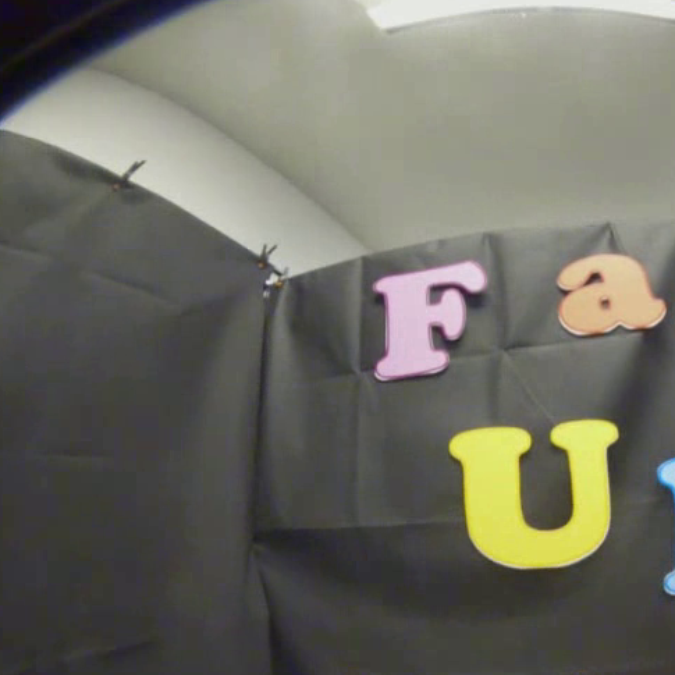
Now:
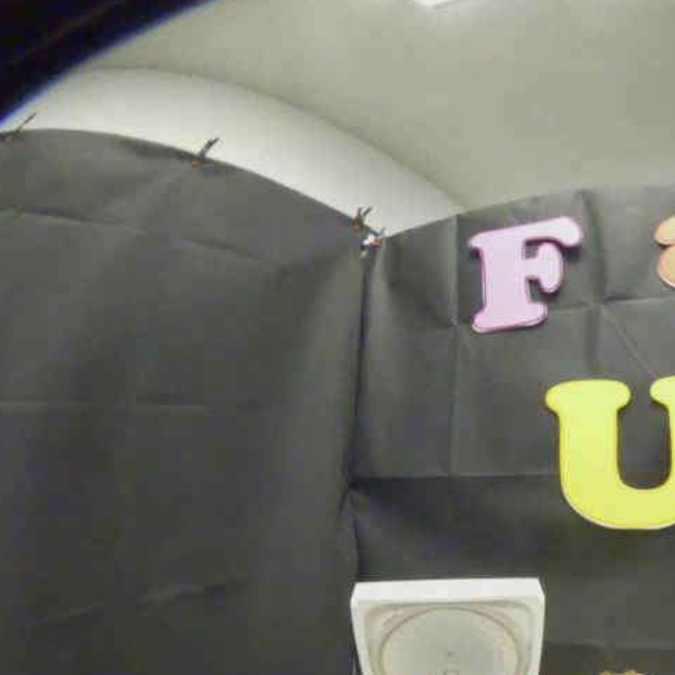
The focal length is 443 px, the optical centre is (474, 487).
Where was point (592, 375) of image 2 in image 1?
[493, 422]
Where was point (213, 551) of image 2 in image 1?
[131, 612]
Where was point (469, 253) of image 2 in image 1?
[373, 298]
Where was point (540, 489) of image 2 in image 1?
[447, 535]
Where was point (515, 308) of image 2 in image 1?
[418, 356]
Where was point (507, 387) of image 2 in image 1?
[410, 436]
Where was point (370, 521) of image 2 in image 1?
[277, 574]
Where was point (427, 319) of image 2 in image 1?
[330, 366]
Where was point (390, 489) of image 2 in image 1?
[297, 541]
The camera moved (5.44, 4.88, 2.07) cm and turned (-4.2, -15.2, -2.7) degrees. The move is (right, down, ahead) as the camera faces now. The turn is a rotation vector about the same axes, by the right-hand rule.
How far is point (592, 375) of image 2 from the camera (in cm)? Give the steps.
Match in image 1: (493, 422)
Lens distortion: too large to triangulate
Estimated depth ≈ 96.8 cm
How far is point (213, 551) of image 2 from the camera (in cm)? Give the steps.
Match in image 1: (131, 612)
Lens distortion: too large to triangulate
Estimated depth ≈ 85.7 cm
